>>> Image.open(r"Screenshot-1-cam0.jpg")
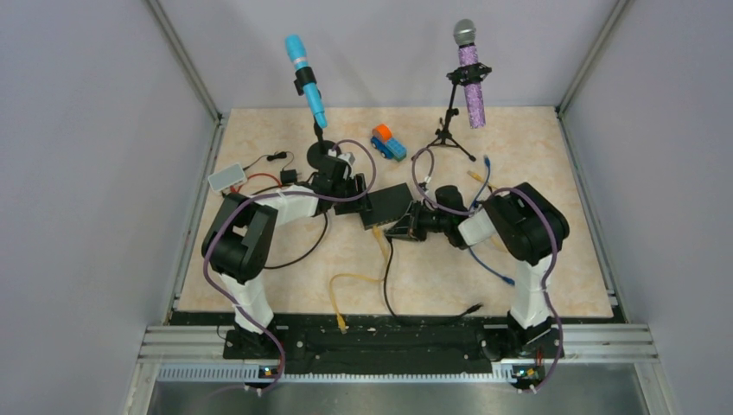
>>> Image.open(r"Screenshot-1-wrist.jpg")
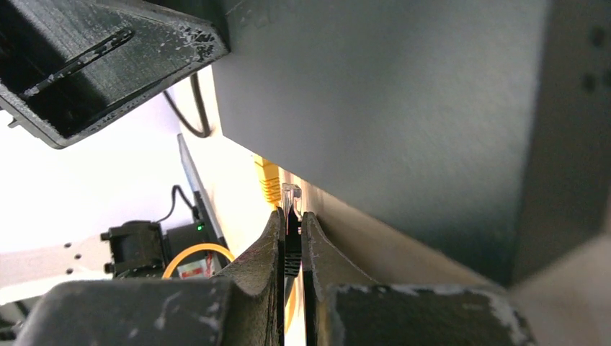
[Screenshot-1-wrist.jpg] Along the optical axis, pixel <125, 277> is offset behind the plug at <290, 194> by 269 mm.
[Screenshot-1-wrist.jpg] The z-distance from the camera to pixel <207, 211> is 510 mm.
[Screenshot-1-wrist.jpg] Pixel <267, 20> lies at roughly 90 mm from the camera.
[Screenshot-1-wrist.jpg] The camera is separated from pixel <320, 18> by 63 mm.
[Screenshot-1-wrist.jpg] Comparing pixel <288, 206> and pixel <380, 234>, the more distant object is pixel <288, 206>.
